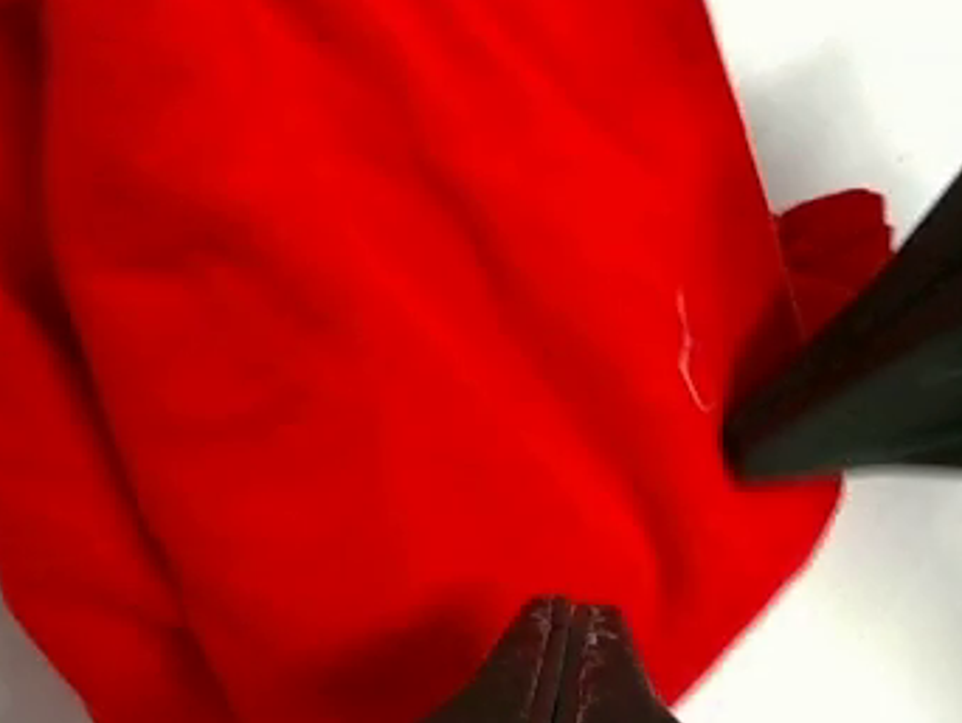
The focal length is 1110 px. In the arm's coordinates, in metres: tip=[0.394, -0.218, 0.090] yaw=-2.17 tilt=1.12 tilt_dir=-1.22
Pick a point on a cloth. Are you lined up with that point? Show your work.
Cloth: at (296, 296)
Going straight down, the gripper lands at: (418, 603)
Error right in the picture ≈ -0.021 m
Error up in the picture ≈ 0.045 m
Picture right, in the arm's axes = (cos(yaw), sin(yaw)) = (cos(-2.17), sin(-2.17)) = (-0.564, -0.826)
Picture up, in the arm's axes = (-sin(yaw), cos(yaw)) = (0.826, -0.564)
Move = error right × picture right + error up × picture up = -0.021 × (-0.564, -0.826) + 0.045 × (0.826, -0.564) = (0.049, -0.008) m
New position = tip + move = (0.394, -0.218) + (0.049, -0.008) = (0.443, -0.226) m
Distance to move = √(0.049² + (-0.008)²) = 0.050 m
Lined up (within 0.02 m)? 0.050 ≥ 0.02, so no
